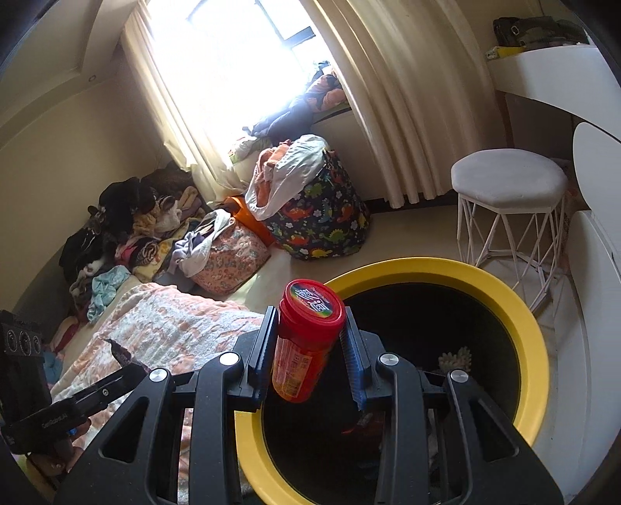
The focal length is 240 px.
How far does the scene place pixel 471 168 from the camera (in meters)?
0.497

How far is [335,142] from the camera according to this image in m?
1.182

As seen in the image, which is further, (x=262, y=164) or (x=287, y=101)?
(x=287, y=101)

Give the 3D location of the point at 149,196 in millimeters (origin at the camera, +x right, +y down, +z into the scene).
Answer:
(-1168, -429, 1424)

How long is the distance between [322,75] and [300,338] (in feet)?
4.604

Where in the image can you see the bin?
(516, 311)

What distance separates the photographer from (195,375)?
72 millimetres

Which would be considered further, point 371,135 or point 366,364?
point 371,135

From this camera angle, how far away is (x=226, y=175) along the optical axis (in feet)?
5.235

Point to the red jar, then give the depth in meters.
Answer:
[307, 338], 0.102 meters

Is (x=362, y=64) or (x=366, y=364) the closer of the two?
(x=366, y=364)

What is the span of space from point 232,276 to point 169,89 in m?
1.455

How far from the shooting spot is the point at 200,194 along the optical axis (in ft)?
5.671

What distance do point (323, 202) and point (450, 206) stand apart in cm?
66.9

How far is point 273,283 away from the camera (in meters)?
1.326

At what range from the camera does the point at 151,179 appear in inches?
61.12

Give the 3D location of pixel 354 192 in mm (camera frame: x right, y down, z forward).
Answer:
(237, -331, 1203)

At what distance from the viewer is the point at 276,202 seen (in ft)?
3.395

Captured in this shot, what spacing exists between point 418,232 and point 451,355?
0.969 meters
